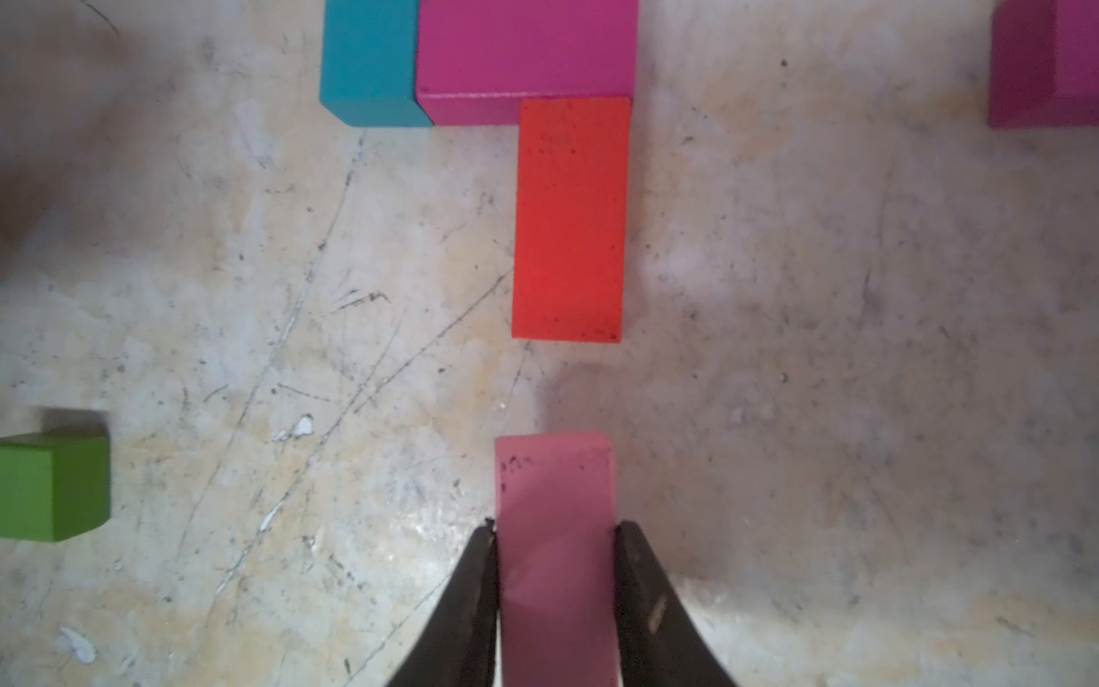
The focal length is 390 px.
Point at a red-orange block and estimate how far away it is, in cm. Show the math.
Position in the image: (567, 221)
Edge pixels: (515, 215), (626, 220)
Span in pixels = √((626 - 515)² + (220 - 215)²) = 111 px
Real span ≈ 2.9 cm
Depth = focal length · real span / span in pixels = 390 · 2.9 / 111 = 10.2 cm
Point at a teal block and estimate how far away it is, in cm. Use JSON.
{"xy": [370, 64], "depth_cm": 10.9}
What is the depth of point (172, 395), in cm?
13.4
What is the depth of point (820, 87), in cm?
10.8
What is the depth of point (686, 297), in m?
0.11
